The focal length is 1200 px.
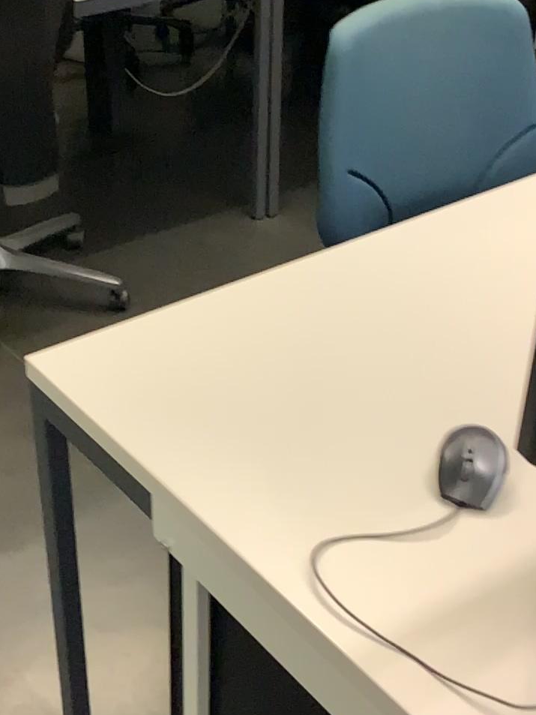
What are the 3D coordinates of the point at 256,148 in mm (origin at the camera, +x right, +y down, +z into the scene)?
(-33, -555, 3152)

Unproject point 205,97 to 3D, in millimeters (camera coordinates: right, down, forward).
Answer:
(-217, -895, 4078)

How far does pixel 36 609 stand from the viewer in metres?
2.03

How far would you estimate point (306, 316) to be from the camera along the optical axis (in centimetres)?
143

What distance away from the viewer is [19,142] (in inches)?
100.0

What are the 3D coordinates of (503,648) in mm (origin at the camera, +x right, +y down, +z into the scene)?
(189, 235, 986)

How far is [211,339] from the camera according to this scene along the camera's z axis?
4.53 ft

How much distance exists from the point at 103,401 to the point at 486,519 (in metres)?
0.42

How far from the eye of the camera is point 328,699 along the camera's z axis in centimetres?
102

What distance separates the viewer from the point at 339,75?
66.8 inches

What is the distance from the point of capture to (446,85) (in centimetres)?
181

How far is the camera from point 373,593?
1.04 m

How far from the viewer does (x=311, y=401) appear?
4.19 ft
